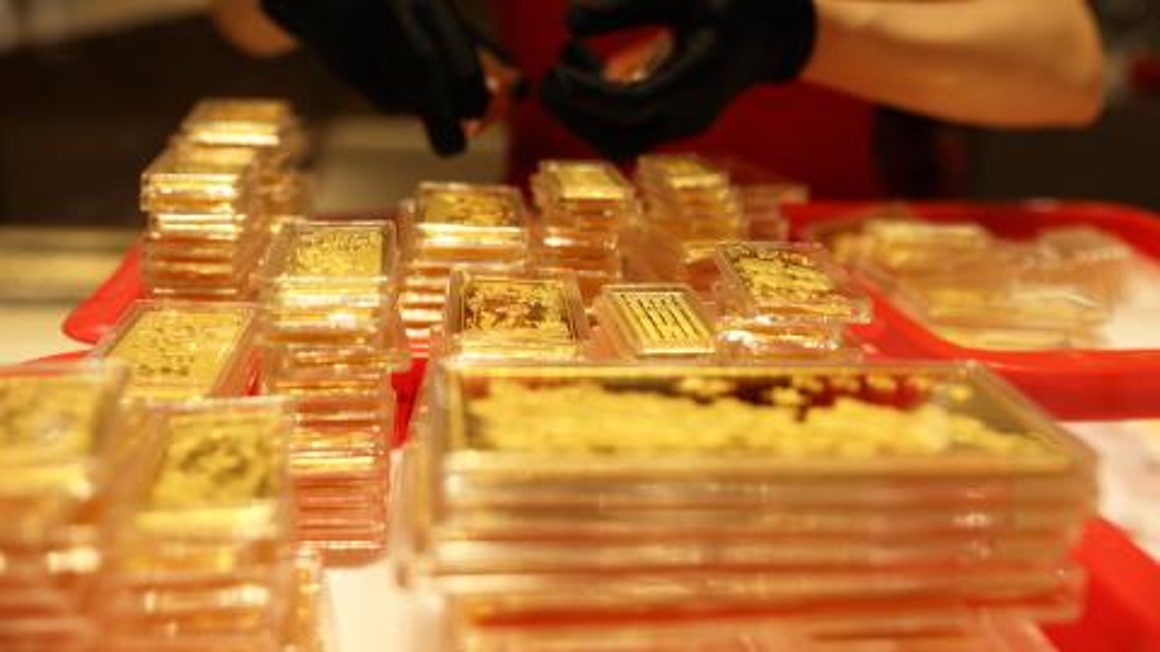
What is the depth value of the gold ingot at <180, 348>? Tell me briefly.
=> 54.8 centimetres.
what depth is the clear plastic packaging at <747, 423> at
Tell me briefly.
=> Somewhere near 46.4 centimetres.
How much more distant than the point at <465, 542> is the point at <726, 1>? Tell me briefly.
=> 25.7 centimetres farther.
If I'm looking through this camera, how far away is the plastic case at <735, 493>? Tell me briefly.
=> Approximately 44.1 centimetres.
